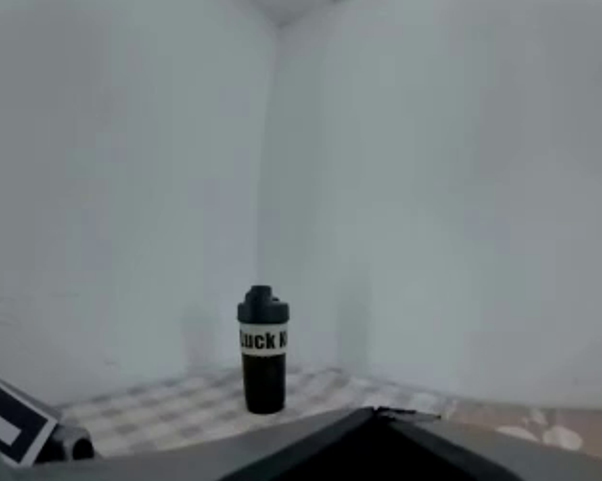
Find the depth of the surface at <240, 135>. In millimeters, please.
That's 774 millimeters.

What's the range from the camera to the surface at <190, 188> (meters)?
0.673 meters or so.

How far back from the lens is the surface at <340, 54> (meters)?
Maybe 0.707 meters.

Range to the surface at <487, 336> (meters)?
That's 0.427 meters.

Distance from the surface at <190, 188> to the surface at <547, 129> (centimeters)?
My estimate is 75.0 centimeters.

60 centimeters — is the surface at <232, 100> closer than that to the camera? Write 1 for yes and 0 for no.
0

